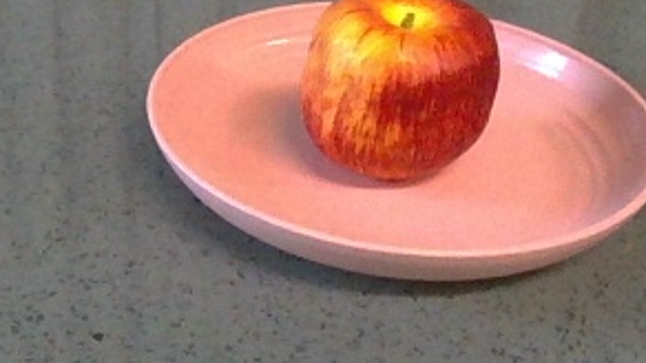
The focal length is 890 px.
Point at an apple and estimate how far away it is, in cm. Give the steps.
Location: (401, 56)
Endpoints: (306, 60), (492, 106)
Apparent span = sqrt((492 - 306)**2 + (106 - 60)**2) = 192 px
Real span ~ 6.8 cm
Depth = focal length * real span / apparent span = 890 * 6.8 / 192 = 31.5 cm
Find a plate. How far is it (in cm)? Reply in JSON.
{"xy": [565, 162], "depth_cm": 34.2}
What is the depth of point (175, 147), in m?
0.31
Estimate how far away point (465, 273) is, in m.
0.27
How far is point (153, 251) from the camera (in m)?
0.30
